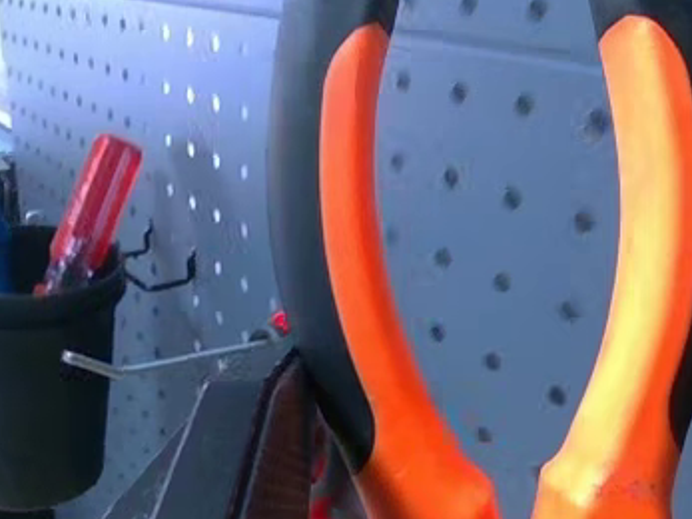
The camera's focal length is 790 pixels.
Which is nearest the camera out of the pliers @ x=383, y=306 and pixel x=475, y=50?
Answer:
pliers @ x=383, y=306
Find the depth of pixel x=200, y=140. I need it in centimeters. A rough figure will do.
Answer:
35
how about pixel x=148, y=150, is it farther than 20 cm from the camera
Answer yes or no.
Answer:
yes
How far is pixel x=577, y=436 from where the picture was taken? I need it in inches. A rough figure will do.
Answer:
3
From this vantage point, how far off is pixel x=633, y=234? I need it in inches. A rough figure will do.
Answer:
3
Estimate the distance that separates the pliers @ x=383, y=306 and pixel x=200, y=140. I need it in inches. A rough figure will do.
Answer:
11
